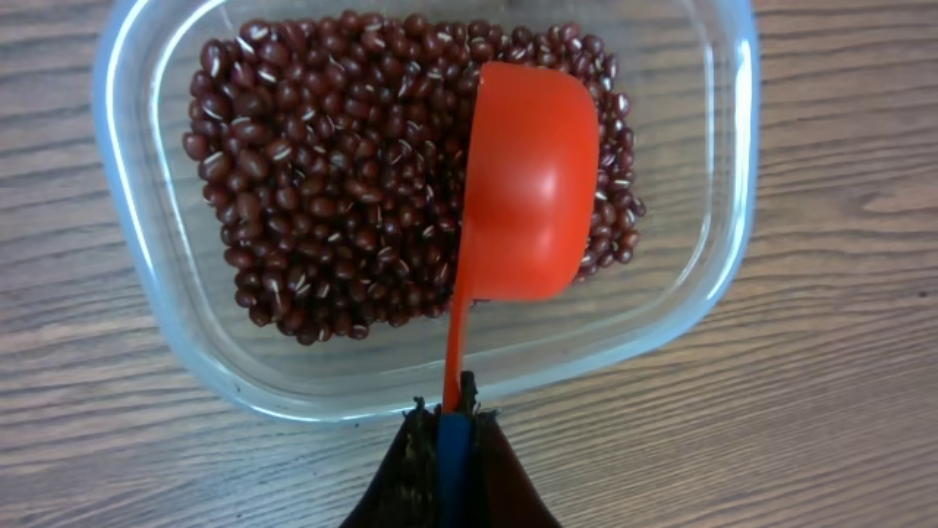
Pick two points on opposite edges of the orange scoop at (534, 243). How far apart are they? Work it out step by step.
Physical size ≈ 3.0 cm
Edge pixels: (462, 236), (582, 249)
Size in pixels = √((582 - 462)² + (249 - 236)²) = 121 px
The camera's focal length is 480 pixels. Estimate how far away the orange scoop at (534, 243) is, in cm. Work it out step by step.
Depth = focal length × physical size / size in pixels = 480 × 3.0 / 121 = 11.9 cm
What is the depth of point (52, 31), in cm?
14.7
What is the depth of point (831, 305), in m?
0.253
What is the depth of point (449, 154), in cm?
14.6
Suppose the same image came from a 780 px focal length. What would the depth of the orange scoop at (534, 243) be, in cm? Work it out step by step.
Depth = focal length × physical size / size in pixels = 780 × 3.0 / 121 = 19.3 cm
